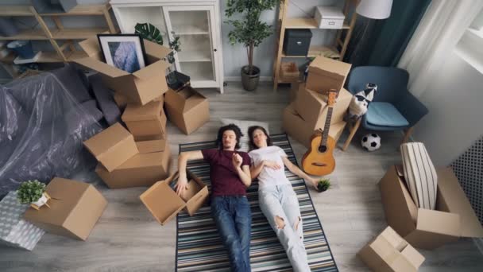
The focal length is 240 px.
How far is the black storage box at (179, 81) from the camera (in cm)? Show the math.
Edges: (166, 80), (190, 80)
Physical size ≈ 24.4 cm
Size in pixels = 190 - 166 = 24 px
Depth = focal length · physical size / size in pixels = 240 · 24.4 / 24 = 244.0 cm
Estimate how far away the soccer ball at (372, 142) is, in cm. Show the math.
Edges: (360, 142), (380, 142)
Physical size ≈ 18.8 cm
Size in pixels = 380 - 360 = 20 px
Depth = focal length · physical size / size in pixels = 240 · 18.8 / 20 = 225.6 cm
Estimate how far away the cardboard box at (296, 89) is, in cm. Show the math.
Edges: (303, 82), (290, 101)
Physical size ≈ 25.6 cm
Size in pixels = √((303 - 290)² + (101 - 82)²) = 23 px
Depth = focal length · physical size / size in pixels = 240 · 25.6 / 23 = 267.1 cm
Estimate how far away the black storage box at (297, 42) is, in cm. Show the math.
Edges: (283, 42), (310, 42)
Physical size ≈ 28.2 cm
Size in pixels = 310 - 283 = 27 px
Depth = focal length · physical size / size in pixels = 240 · 28.2 / 27 = 250.7 cm
